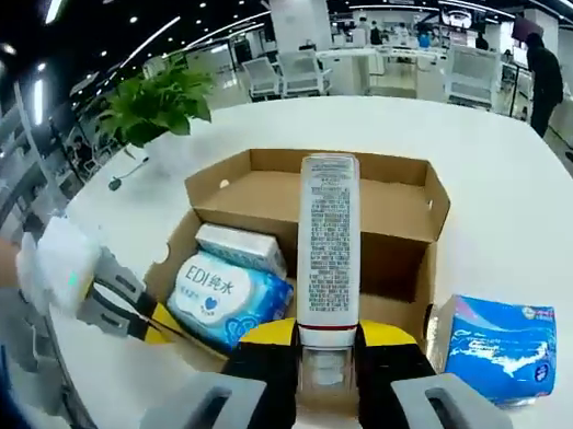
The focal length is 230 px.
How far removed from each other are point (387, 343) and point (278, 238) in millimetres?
188

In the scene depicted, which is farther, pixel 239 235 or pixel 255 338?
pixel 239 235

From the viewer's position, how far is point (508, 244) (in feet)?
0.706

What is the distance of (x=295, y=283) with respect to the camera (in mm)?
279

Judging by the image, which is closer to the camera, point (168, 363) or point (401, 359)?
point (401, 359)

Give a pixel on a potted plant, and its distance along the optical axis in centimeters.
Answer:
[155, 105], 48.5 centimeters

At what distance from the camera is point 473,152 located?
383 mm

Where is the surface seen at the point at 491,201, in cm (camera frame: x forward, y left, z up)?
(27.8, -34.3, 2.4)

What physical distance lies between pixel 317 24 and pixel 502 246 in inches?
218.21

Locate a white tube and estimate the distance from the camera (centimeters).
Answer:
(328, 239), 9.6 centimeters

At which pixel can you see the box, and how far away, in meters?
[390,209], 0.234 meters

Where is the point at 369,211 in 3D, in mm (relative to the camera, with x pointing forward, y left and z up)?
(235, -88, 3)

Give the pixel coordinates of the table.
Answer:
[522,225]

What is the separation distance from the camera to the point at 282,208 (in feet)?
0.856

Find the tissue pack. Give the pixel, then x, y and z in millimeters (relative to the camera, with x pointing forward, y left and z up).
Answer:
[239, 245], at (262, 55, -35)

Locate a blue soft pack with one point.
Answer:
(500,348)

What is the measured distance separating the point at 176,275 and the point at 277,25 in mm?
5684

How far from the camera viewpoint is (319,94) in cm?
247.4

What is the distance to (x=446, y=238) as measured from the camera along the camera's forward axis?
0.262 meters

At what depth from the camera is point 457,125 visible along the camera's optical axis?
1.608 ft

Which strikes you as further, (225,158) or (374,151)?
(225,158)

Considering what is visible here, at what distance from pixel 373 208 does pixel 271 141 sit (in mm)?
441

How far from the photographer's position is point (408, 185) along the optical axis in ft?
0.968
